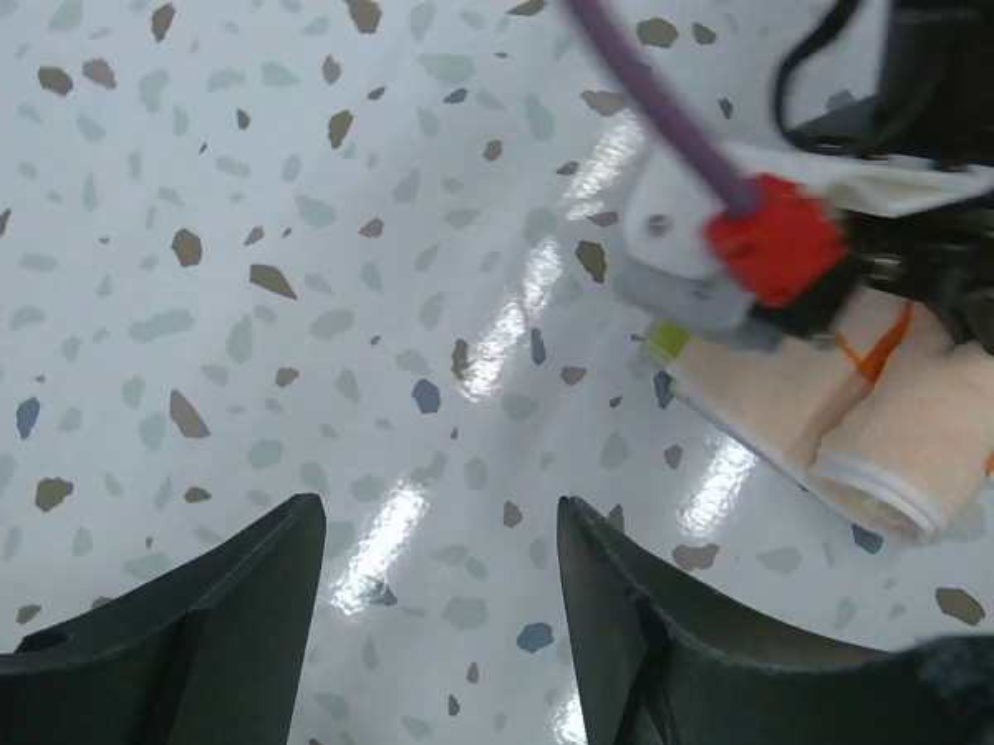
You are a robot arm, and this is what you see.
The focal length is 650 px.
<question>How far do the fingertips need to slide left or right to match up with the towel at [878, 421]? Roughly is fine. Use a full sentence.</question>
<answer>The lateral offset of the towel at [878, 421] from the gripper fingertips is 16 cm right.</answer>
<question>Estimate the distance between the camera and the towel at [878, 421]. Roughly is fine. Use a full sentence.</question>
<answer>Relative to the camera, the towel at [878, 421] sits at a depth of 24 cm.</answer>
